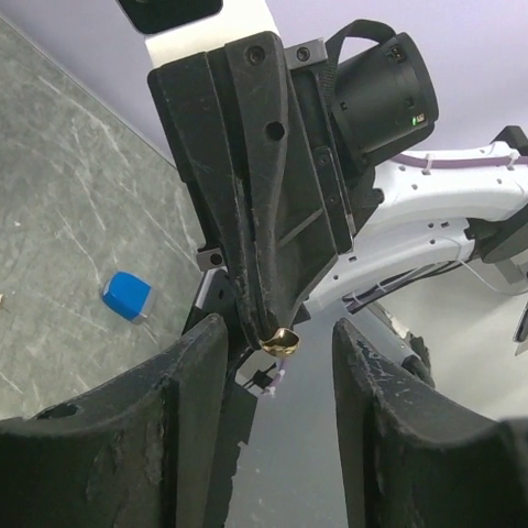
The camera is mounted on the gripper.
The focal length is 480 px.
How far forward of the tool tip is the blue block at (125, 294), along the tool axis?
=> 8.5 in
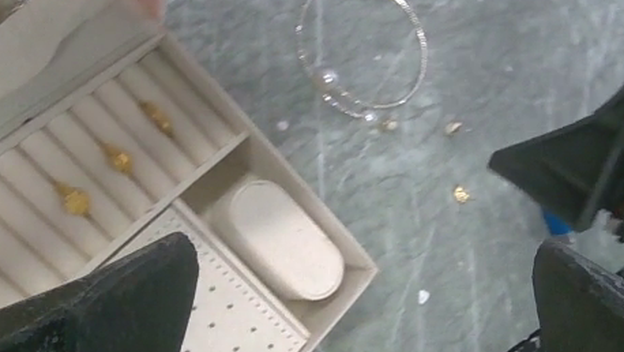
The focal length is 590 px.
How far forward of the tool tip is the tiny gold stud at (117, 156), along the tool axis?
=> 3.9 in
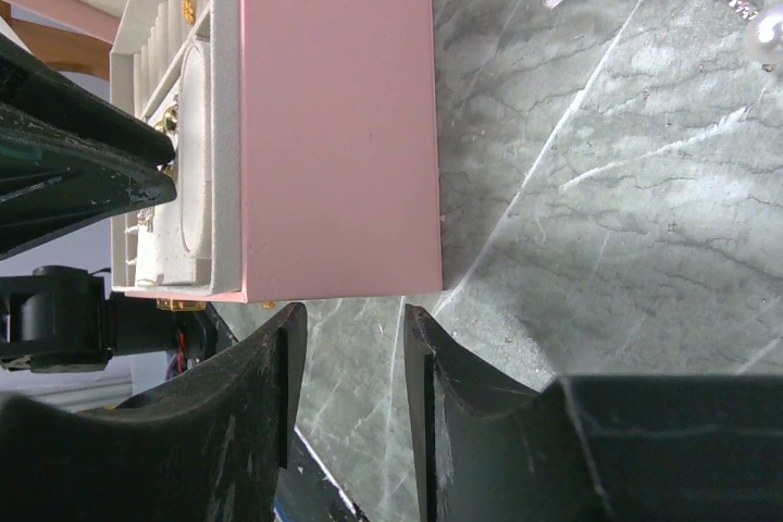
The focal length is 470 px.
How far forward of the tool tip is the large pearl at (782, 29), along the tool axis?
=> 0.5 in
